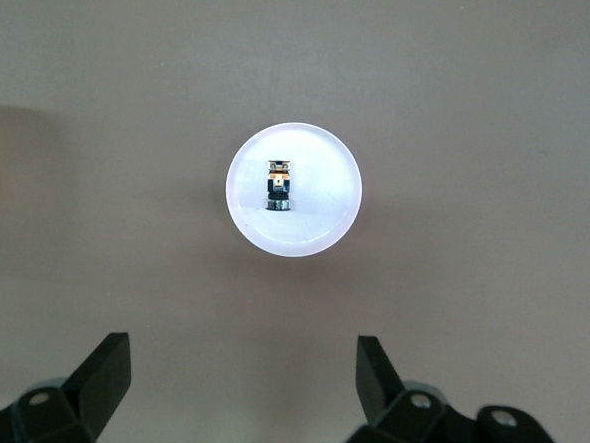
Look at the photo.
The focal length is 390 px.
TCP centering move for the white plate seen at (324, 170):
Right: 9 cm; up: 6 cm.
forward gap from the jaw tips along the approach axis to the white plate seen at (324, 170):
38 cm.
